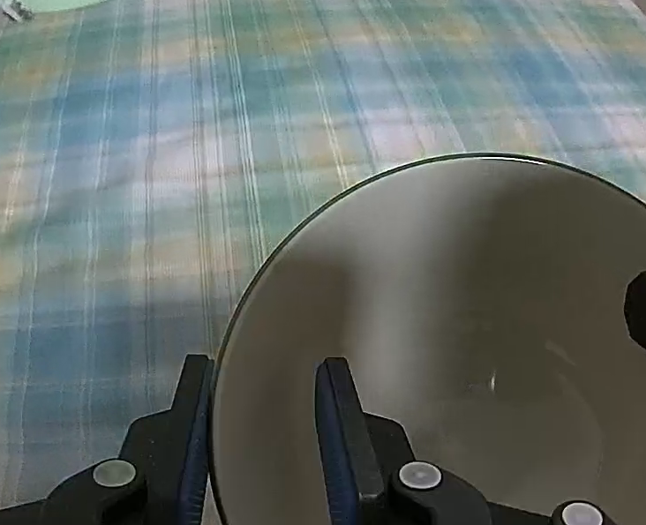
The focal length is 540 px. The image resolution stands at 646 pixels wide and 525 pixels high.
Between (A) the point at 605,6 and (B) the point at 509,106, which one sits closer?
(B) the point at 509,106

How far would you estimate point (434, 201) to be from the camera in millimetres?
137

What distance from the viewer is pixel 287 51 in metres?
0.359

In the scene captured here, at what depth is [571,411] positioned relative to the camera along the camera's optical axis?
155mm

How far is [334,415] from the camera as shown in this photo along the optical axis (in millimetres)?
98

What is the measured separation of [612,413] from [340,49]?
0.996 ft

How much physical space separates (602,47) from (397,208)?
0.395m

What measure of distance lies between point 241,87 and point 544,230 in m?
0.249

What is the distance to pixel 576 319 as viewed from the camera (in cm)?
14.7

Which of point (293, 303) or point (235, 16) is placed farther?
point (235, 16)

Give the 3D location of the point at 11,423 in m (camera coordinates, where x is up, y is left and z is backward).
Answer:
(-0.076, 0.140, -0.211)

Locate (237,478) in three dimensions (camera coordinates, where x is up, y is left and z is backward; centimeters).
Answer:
(-4.2, 1.6, -9.9)

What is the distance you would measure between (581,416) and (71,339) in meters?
0.217

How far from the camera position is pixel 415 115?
1.094 ft

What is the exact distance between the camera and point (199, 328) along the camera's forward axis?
0.247 metres

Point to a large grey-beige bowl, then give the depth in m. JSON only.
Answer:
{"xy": [469, 303], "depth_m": 0.151}

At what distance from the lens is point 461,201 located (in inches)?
5.46

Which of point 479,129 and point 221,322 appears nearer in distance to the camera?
point 221,322
